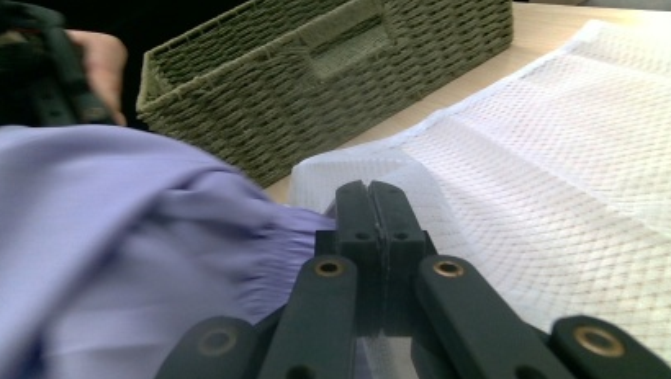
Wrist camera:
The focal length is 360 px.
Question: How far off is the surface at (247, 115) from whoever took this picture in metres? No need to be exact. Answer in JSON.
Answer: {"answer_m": 0.32}

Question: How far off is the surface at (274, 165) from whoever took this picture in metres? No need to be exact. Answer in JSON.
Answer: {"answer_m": 0.35}

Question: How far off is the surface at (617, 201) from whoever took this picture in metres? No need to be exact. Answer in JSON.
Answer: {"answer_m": 0.22}

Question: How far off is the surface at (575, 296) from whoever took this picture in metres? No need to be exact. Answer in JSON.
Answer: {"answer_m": 0.18}

